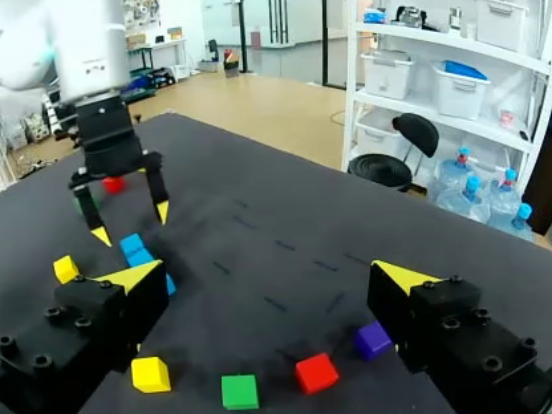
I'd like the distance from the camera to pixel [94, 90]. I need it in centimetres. 23.9
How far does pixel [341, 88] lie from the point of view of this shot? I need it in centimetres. 336.0
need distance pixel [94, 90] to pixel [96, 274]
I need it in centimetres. 25.6
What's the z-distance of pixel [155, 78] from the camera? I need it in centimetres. 363.4
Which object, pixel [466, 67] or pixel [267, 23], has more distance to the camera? pixel [267, 23]
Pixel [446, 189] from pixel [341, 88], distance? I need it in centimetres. 272.5
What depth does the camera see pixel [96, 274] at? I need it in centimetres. 34.2
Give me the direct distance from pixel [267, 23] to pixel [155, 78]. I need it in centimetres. 187.5
